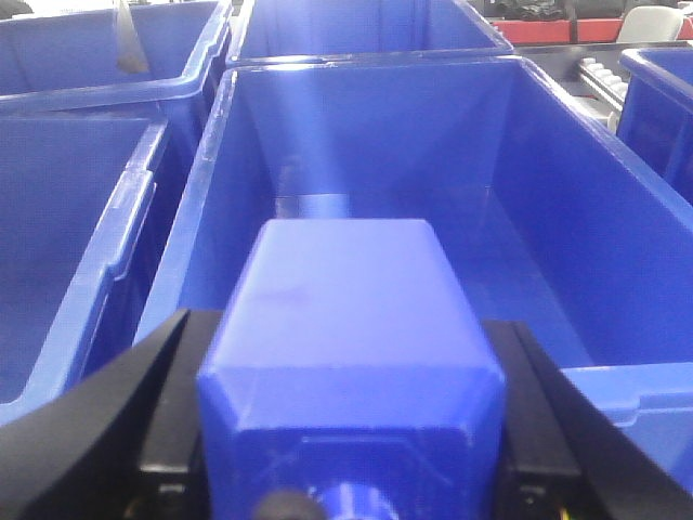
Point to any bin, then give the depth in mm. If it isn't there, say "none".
[562, 206], 519 mm

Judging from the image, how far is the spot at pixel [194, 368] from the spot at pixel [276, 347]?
about 24 mm

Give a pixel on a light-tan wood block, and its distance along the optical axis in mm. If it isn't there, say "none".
none

